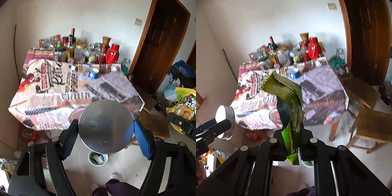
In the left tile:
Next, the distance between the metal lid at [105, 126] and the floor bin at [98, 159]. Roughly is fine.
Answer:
It's about 86 cm.
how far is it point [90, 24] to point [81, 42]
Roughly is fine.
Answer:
Close to 21 cm.
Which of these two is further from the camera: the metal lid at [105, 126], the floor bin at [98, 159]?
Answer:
That would be the floor bin.
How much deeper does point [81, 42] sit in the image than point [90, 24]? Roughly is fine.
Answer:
That's about 12 cm.
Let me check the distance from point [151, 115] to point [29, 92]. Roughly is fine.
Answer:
Just about 99 cm.
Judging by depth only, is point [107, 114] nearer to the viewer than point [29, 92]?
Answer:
Yes
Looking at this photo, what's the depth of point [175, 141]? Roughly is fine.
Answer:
Close to 99 cm.
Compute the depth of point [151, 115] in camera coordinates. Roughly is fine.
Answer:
Estimated at 78 cm.
